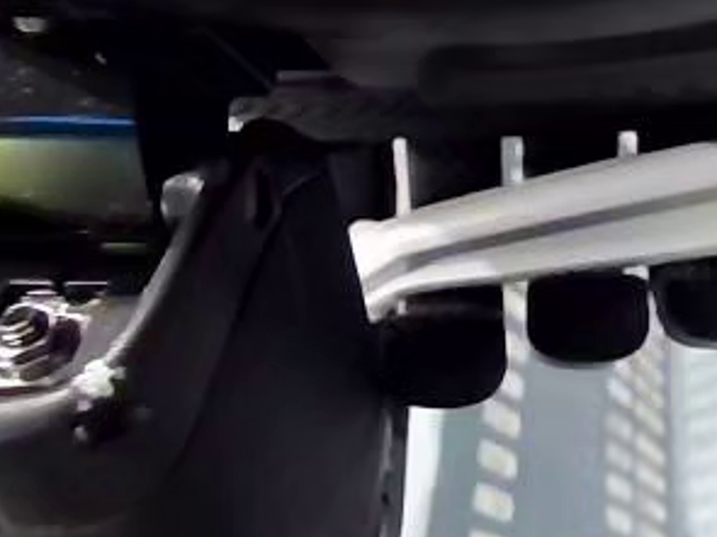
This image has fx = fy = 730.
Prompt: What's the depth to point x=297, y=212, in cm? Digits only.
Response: 7

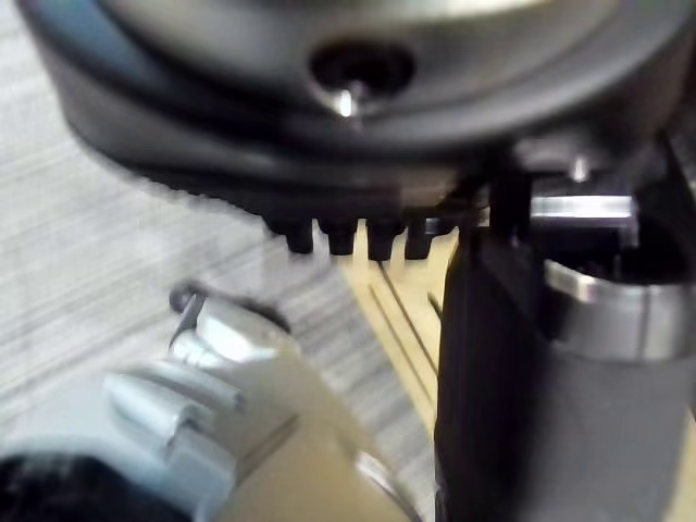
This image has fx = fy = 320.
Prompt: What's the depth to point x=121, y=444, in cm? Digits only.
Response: 8

